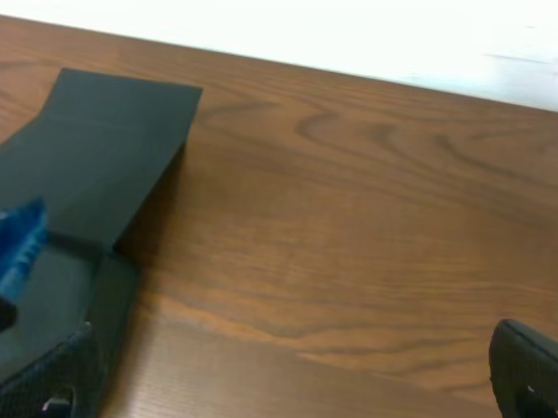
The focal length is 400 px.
Seen from the camera, the surface at (545, 50) lies at a depth of 16.8 in.
The surface at (88, 108) has a depth from the camera of 20.6 in.
Of the surface at (210, 9) and the surface at (403, 360), the camera is farther from the surface at (210, 9).
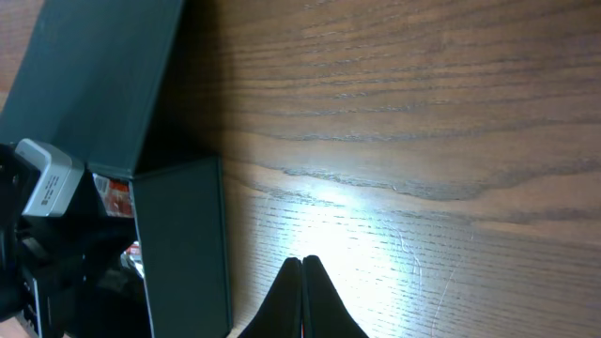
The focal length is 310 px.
Seen from the camera, the surface at (432, 44) lies at a depth of 6.5 in.
The surface at (95, 161) has a depth from the camera of 8.1 in.
Of the surface at (290, 175) and the surface at (209, 315), the camera is farther from the surface at (209, 315).
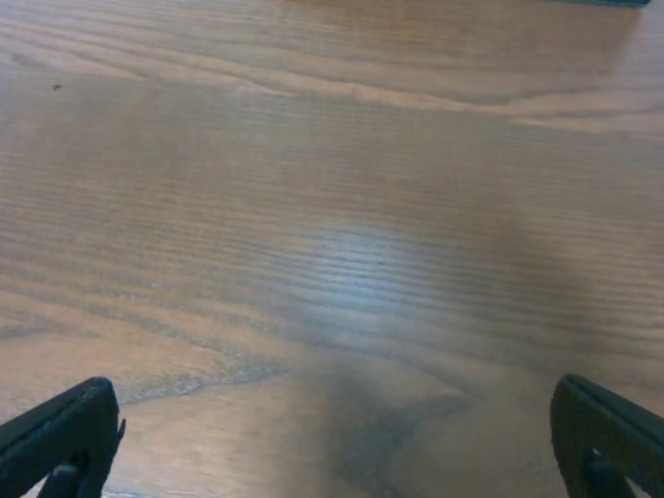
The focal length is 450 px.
Seen from the camera, the surface at (136, 468) lies at a depth of 6.8 in.
The surface at (133, 145) has a depth from the camera of 10.4 in.
Of the surface at (252, 476) and the surface at (475, 136), the camera is farther from the surface at (475, 136).
